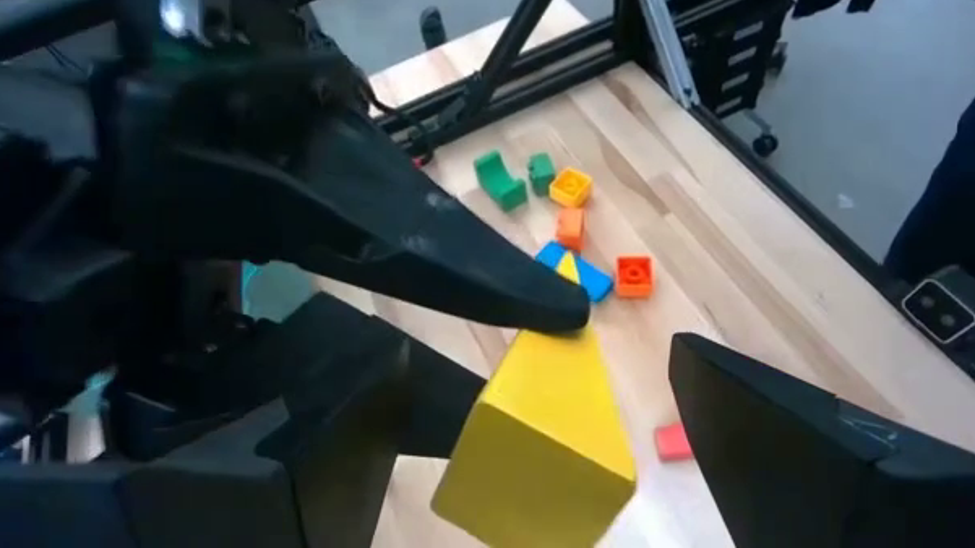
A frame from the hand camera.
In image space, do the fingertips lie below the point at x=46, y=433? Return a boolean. False.
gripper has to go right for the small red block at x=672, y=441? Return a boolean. true
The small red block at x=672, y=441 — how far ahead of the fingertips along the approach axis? The forward offset of the small red block at x=672, y=441 from the gripper's fingertips along the gripper's axis is 0.236 m.
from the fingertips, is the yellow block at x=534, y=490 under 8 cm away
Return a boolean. true
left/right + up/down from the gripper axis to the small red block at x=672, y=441 The alignment correction needed for the small red block at x=672, y=441 in the gripper frame is 0.126 m to the right and 0.213 m down.
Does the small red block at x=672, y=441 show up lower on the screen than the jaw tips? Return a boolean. True.
